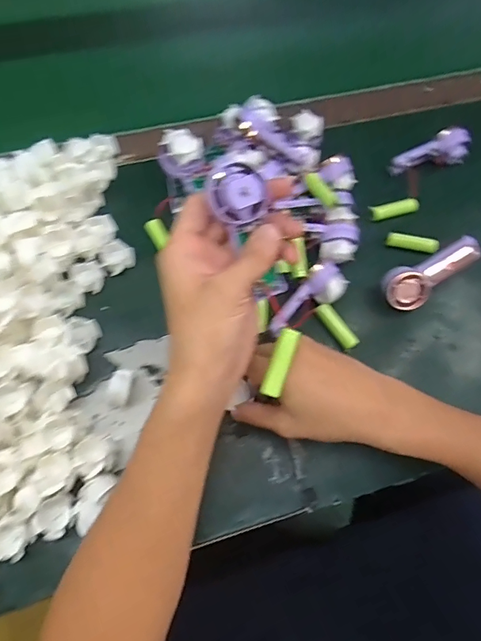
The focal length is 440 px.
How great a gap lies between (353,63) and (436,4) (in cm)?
34.5

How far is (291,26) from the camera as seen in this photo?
1.485 meters

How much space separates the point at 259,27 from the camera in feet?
5.065

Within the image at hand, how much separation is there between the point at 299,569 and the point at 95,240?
0.438 meters

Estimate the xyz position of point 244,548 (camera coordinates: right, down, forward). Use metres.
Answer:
(0.005, 0.277, 0.528)

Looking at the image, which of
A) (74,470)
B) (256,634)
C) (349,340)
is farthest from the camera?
(256,634)

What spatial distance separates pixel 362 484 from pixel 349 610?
0.727 ft

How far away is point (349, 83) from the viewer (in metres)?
1.537

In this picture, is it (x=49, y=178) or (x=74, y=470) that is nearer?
(x=74, y=470)

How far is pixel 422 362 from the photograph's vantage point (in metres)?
0.427

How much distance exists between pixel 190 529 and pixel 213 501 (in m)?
0.058

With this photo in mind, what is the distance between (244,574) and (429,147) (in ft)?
1.782

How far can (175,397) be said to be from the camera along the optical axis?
0.273 meters

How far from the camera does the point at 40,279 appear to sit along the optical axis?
382 mm

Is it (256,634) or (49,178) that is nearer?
(49,178)

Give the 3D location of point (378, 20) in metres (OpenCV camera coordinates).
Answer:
(0.414, -0.902, 1.307)

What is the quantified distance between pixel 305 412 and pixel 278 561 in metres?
0.285

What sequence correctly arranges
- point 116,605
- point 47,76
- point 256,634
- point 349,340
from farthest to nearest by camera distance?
point 47,76
point 256,634
point 349,340
point 116,605

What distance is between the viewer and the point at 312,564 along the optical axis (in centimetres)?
51.5

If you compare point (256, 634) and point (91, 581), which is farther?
point (256, 634)

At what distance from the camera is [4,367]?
34.8cm

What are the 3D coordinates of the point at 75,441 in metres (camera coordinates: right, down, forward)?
(-0.135, 0.098, 0.354)

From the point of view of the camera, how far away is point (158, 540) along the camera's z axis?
0.294m
